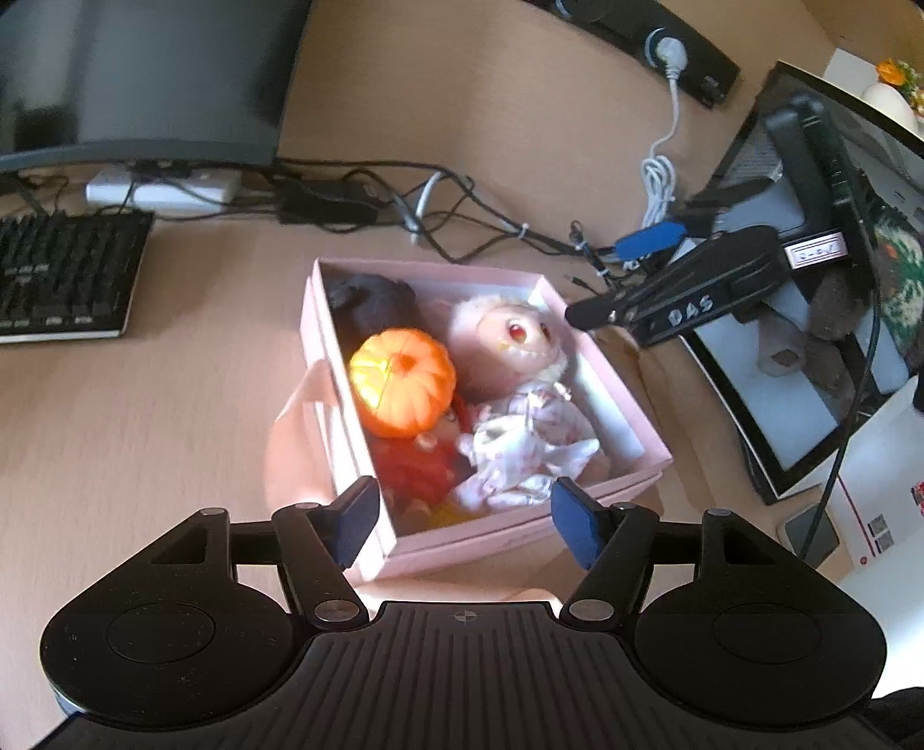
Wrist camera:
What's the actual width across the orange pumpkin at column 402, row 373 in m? 0.052 m.
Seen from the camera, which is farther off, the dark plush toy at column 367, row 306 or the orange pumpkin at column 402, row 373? The dark plush toy.
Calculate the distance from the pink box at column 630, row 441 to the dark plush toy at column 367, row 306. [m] 0.195 m.
